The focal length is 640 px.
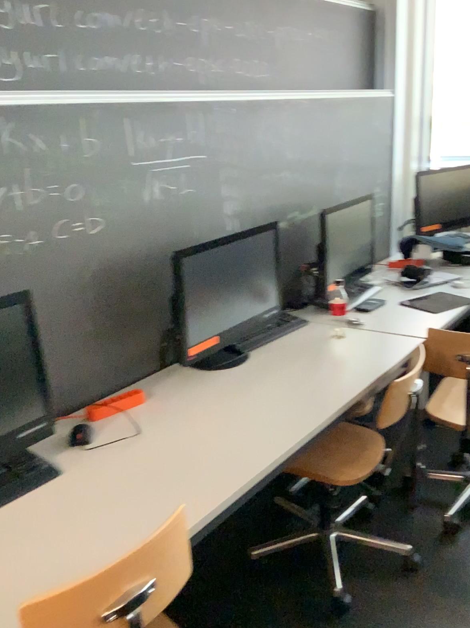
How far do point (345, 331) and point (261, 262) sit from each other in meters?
0.50

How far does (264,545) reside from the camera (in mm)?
2388

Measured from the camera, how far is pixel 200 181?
238cm

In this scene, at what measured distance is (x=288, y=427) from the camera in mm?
1820

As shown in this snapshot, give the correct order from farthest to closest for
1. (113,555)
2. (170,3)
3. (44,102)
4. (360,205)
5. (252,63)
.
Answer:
(360,205)
(252,63)
(170,3)
(44,102)
(113,555)

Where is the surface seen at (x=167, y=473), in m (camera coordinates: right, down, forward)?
(-0.17, 0.40, 1.62)

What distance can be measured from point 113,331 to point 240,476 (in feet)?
2.53

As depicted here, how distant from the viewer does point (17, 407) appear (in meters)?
1.59

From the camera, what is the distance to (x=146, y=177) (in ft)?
7.06

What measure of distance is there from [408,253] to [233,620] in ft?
7.07

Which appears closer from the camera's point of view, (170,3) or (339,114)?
(170,3)

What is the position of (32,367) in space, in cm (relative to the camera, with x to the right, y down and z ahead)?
(-51, 14, 162)

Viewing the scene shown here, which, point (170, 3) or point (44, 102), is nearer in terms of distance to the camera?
point (44, 102)

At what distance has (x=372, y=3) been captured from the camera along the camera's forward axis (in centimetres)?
353

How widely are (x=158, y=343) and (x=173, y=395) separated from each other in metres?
0.28

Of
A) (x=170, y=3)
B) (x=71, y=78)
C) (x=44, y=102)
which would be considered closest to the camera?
(x=44, y=102)

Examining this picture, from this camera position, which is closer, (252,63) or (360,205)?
(252,63)

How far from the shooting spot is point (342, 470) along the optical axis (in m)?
2.16

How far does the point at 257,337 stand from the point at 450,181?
2.19 m

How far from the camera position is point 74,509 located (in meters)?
1.47

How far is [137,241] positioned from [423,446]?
147cm

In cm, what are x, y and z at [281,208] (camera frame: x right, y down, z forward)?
(21, -47, 283)

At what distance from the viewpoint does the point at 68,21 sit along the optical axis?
6.40ft
